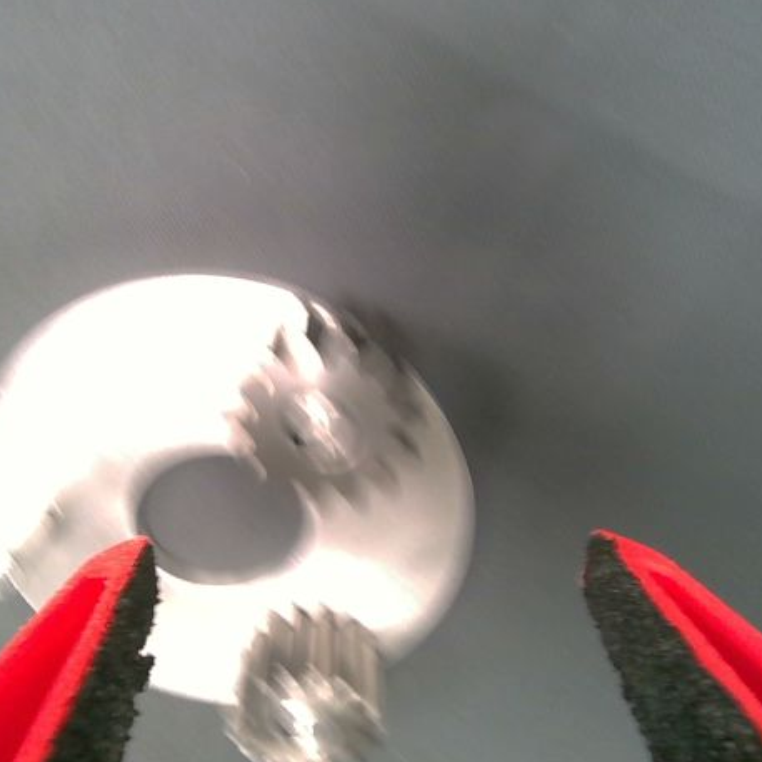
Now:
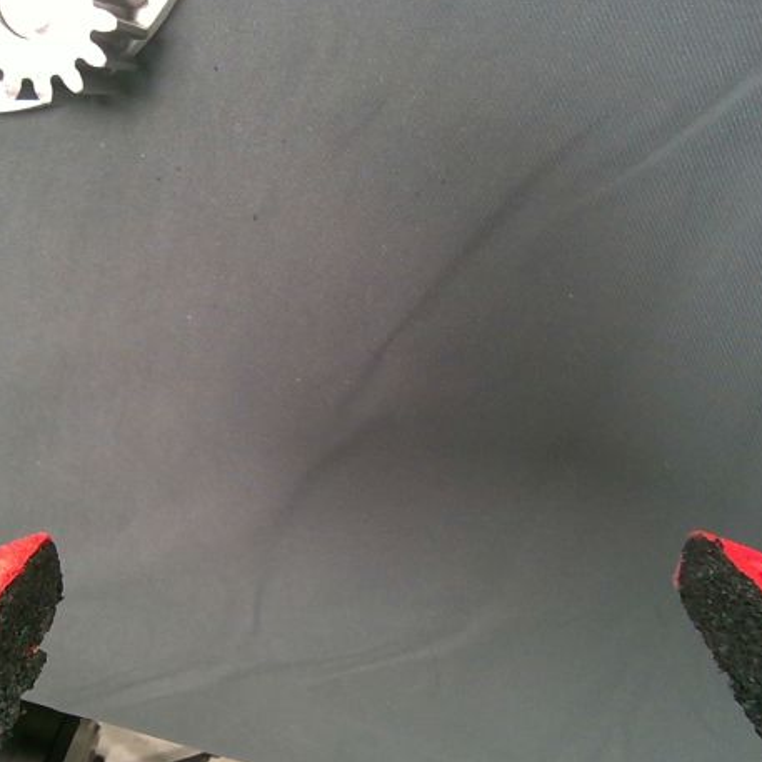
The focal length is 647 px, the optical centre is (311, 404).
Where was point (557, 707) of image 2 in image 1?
out of view
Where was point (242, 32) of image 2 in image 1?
[427, 657]
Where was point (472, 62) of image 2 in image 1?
[606, 688]
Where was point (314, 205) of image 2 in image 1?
[458, 753]
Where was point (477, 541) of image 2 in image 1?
out of view
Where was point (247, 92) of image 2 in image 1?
[421, 689]
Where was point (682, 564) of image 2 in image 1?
on the gripper
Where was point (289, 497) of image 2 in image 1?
out of view
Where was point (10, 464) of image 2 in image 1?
out of view
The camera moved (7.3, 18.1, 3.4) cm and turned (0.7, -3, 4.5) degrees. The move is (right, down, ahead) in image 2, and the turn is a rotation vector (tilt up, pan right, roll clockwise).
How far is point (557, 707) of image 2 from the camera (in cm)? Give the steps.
Match in image 1: out of view, so can't triangulate
Estimated depth ≈ 26.4 cm
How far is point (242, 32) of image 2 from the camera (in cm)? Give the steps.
Match in image 1: (427, 657)
Lens distortion: small
Without the rotation = (427, 657) rotated by (-0.7, 3, -4.5) degrees = (483, 658)
Parallax in y = 658 - 32 = 626 px
Pixels from centre = 658 - 404 = 254 px
Depth = (focal length * move down - pixels from centre * move ahead) / parallax = (647 * 18.1 - 254 * 3.4) / 626 = (11710.7 - 863.6) / 626 = 10847.1 / 626 = 17.3 cm
